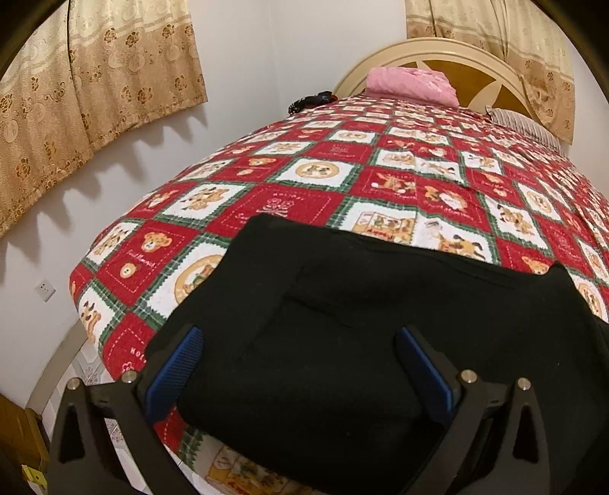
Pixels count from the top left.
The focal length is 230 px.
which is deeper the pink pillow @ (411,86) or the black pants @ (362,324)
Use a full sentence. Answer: Depth comparison of the pink pillow @ (411,86) and the black pants @ (362,324): the farther is the pink pillow.
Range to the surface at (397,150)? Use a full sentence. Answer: Seen from the camera, the surface at (397,150) lies at a depth of 12.6 inches.
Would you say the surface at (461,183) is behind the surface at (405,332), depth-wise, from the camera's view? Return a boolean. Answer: True
